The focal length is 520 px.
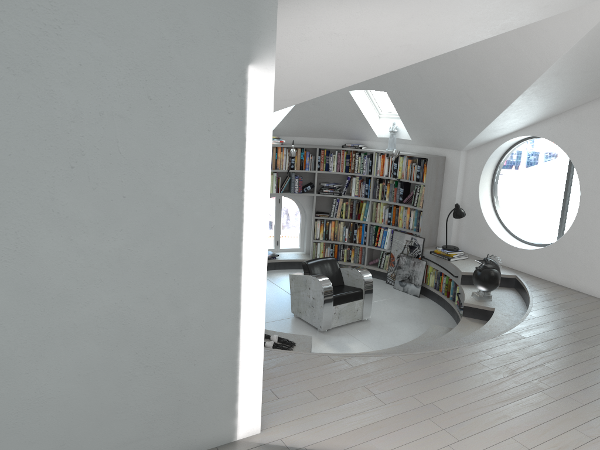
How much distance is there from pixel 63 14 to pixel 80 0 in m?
0.10

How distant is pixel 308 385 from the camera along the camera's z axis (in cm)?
381

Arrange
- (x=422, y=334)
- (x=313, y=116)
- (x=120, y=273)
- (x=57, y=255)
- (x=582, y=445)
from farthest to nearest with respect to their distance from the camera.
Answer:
(x=313, y=116), (x=422, y=334), (x=582, y=445), (x=120, y=273), (x=57, y=255)

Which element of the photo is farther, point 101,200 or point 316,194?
point 316,194

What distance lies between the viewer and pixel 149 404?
110 inches

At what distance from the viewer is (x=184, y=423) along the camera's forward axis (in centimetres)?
294

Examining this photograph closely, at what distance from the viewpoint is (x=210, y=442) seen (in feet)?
10.0

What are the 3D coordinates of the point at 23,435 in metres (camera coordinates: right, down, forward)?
(-1.33, 1.08, 2.49)

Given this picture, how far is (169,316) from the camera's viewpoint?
9.06 feet

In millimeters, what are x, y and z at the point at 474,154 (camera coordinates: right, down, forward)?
(2479, -774, 7385)

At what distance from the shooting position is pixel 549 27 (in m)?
4.13

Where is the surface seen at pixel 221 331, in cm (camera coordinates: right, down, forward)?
(-44, 70, 295)

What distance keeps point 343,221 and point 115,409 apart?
20.2 ft

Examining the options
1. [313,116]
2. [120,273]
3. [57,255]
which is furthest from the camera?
[313,116]

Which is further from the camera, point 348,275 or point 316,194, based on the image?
point 316,194

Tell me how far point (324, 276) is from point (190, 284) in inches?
145

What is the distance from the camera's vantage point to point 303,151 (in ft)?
27.2

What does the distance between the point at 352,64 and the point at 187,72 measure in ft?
5.41

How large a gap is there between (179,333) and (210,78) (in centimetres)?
136

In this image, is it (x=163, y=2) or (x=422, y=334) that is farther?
(x=422, y=334)

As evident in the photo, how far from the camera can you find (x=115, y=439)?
274 centimetres

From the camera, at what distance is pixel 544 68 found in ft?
15.3

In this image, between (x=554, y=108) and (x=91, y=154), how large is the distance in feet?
17.5
